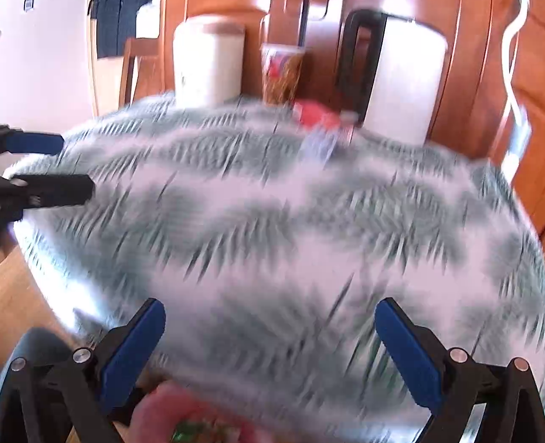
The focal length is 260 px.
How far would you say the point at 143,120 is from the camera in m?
0.411

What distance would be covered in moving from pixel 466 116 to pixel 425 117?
16.8 centimetres

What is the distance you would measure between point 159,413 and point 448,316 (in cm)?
64.3

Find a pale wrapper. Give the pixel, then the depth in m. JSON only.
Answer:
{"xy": [320, 144], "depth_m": 0.306}

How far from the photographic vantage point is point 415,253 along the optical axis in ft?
0.651

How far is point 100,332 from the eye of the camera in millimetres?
395

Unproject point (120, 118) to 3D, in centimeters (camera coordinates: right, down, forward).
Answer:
(-29.9, -20.6, 42.6)

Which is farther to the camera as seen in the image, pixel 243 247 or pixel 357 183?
pixel 357 183

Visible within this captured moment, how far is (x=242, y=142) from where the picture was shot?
1.111 ft

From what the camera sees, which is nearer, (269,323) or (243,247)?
(269,323)

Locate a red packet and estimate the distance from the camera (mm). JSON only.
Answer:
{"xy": [316, 114], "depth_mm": 385}

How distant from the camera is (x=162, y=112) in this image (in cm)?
44.7

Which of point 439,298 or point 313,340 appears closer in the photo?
point 313,340

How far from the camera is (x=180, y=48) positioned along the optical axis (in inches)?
15.83

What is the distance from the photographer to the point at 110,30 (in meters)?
1.043

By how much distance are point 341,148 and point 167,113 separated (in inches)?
13.01

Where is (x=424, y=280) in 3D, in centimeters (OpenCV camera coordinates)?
(11.8, 4.5, 17.5)

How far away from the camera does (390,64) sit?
1.103 feet

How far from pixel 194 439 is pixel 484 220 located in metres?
0.821
